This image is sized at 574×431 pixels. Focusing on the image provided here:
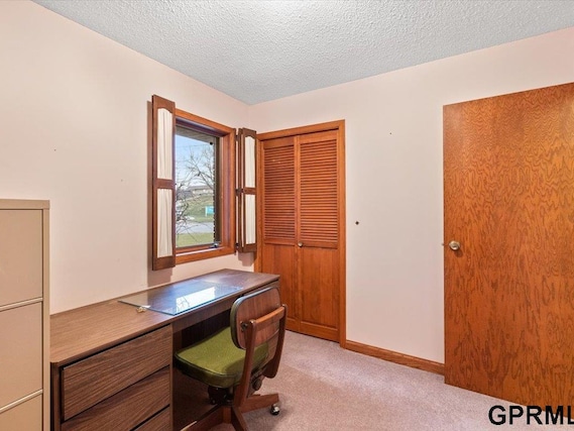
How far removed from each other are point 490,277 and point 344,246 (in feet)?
3.69

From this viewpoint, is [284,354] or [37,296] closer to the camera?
[37,296]

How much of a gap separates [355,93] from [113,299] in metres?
2.56

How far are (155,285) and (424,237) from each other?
215 centimetres

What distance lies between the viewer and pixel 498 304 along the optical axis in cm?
200

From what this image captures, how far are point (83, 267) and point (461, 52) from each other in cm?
304

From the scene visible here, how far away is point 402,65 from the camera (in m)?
2.40

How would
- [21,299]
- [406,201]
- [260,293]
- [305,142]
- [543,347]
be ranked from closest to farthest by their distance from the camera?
[21,299] < [260,293] < [543,347] < [406,201] < [305,142]

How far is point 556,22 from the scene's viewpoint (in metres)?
1.86

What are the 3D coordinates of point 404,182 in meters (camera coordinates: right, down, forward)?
(0.98, -0.28, 2.46)

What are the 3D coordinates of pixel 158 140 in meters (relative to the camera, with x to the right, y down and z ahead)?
(-0.94, -0.55, 2.13)

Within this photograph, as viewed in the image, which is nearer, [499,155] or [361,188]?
[499,155]

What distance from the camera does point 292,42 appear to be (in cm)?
203

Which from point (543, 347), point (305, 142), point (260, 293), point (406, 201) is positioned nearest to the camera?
point (260, 293)

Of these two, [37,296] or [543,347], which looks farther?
[543,347]

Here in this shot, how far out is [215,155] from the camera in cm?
297

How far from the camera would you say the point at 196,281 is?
2.36 metres

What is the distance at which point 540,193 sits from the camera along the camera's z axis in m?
1.89

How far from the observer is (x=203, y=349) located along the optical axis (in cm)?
174

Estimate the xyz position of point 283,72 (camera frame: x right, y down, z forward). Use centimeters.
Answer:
(-3, -122, 248)

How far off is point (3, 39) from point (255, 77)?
5.36ft

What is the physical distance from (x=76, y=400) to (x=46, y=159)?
1.27 meters

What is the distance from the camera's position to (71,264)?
1.74 metres
